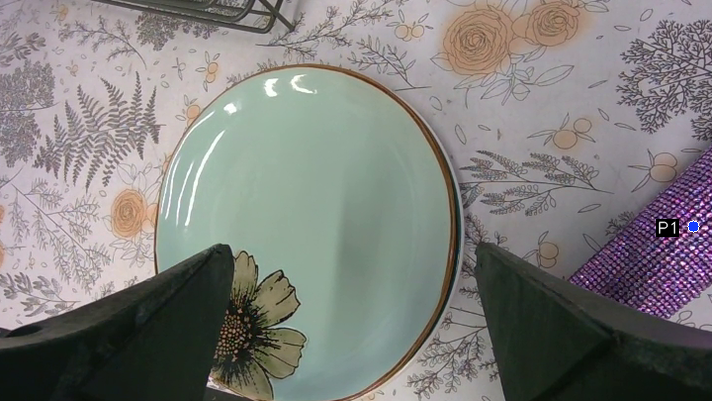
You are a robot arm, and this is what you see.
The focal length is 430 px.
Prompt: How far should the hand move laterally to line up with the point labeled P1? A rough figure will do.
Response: 0.14 m to the right, approximately.

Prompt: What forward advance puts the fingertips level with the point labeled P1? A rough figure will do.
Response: Around 0.02 m forward.

